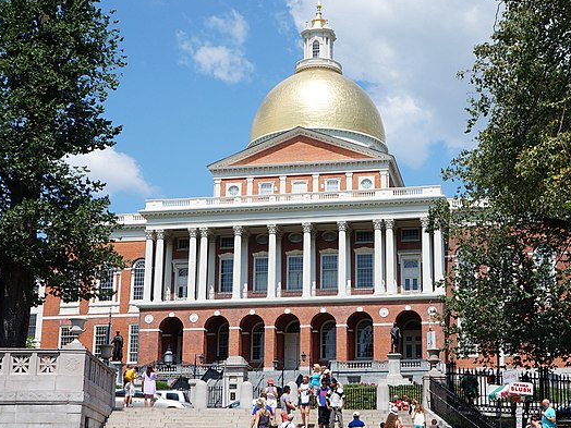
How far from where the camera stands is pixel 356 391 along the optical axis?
3635 cm

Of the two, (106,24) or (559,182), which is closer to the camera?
(559,182)

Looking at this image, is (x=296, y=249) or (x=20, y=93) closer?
(x=20, y=93)

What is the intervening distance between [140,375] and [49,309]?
21.1m

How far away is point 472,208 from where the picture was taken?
106ft

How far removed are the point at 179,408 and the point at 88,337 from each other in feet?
147

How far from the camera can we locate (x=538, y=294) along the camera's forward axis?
95.5ft

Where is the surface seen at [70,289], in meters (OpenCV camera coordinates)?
(-6.72, 2.35, 28.32)

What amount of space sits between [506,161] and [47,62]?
14.1 meters

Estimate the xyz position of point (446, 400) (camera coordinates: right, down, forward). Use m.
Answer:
(5.19, 6.02, 28.82)

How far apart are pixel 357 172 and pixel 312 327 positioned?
1289cm

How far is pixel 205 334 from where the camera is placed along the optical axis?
221 feet

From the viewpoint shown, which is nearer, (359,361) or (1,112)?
(1,112)

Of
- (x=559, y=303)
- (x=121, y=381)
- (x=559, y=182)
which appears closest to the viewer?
(x=559, y=182)

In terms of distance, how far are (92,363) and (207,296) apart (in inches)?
1711

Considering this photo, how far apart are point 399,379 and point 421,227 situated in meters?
25.1

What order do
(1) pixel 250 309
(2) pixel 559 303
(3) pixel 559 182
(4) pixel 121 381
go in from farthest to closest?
(1) pixel 250 309 > (4) pixel 121 381 > (2) pixel 559 303 > (3) pixel 559 182

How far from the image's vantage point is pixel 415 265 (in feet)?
221

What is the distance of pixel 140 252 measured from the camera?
74.6 meters

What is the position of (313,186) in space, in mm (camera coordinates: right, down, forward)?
(2191, -2142, 70740)

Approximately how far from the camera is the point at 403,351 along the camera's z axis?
66.0 m

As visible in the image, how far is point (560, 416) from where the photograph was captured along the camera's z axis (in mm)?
32588

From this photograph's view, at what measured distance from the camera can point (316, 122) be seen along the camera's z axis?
7359 cm
